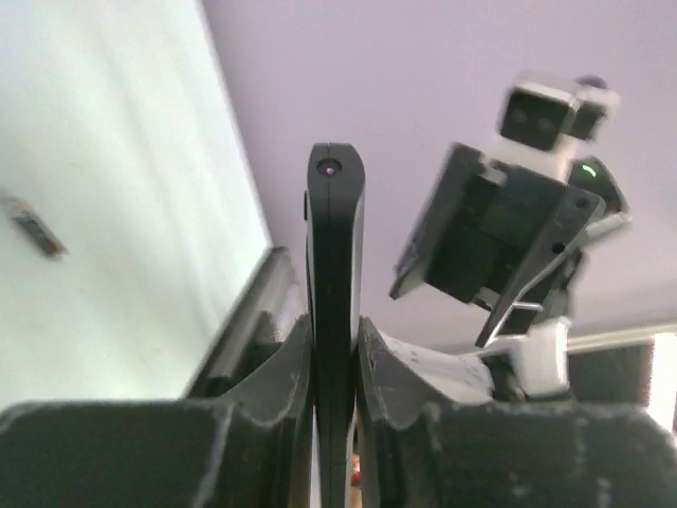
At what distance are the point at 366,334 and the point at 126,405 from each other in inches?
3.57

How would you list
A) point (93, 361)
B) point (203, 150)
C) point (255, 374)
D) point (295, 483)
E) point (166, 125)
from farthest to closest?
point (203, 150) > point (166, 125) > point (93, 361) > point (255, 374) > point (295, 483)

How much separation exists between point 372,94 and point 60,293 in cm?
55.3

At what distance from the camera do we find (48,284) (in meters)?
0.25

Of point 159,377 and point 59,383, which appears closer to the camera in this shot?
point 59,383

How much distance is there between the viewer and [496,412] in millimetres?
34

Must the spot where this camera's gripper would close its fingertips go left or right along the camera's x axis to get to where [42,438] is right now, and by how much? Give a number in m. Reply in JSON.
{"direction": "left", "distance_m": 0.021}

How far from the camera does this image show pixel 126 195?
0.34m

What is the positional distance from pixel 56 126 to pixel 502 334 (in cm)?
32.4

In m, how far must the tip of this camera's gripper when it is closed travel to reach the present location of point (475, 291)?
0.17

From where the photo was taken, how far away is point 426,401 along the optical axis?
0.246 feet

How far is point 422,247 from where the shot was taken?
0.26 meters

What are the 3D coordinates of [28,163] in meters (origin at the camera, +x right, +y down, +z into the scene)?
(-0.190, -0.057, 0.247)

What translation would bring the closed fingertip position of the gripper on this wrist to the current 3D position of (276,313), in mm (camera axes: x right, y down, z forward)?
(-101, 71, 501)

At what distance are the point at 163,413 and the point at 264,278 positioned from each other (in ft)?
2.10

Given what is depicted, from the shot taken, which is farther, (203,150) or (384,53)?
(384,53)

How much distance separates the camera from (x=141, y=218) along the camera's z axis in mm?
353

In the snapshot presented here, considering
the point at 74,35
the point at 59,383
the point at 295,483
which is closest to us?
the point at 295,483

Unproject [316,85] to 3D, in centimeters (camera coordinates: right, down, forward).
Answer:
(-4.1, -28.0, 67.0)

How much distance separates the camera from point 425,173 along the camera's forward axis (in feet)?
2.36

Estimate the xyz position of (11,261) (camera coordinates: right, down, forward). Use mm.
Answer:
(-183, 3, 226)

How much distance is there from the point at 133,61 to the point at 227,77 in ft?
1.02

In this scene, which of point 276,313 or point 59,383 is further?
point 276,313

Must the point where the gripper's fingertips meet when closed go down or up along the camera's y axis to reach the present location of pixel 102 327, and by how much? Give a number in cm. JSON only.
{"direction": "down", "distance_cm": 3.1}

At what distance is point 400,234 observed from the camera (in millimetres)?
776

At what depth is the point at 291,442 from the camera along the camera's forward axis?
0.06 metres

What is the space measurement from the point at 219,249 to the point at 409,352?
26.4cm
